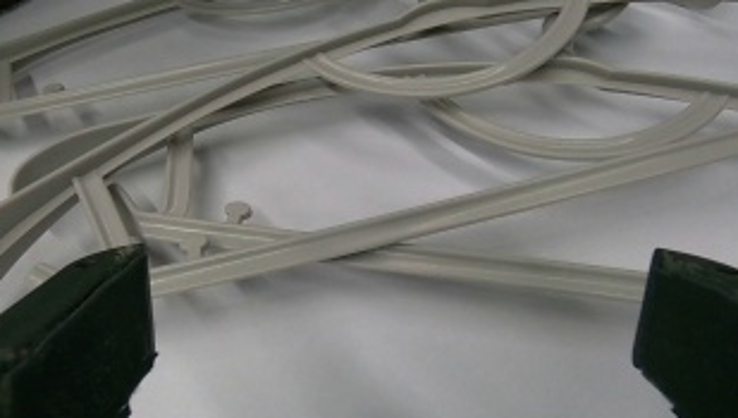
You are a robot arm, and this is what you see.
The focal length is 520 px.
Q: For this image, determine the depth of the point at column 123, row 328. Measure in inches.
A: Around 2.9 inches
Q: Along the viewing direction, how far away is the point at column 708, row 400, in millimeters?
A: Around 75 millimeters
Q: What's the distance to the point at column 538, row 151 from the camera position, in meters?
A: Around 0.199 meters
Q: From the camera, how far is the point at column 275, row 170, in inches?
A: Around 9.0 inches
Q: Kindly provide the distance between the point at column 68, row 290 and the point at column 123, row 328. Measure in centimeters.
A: Around 1.0 centimeters
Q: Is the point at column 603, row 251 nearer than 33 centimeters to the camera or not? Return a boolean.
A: True
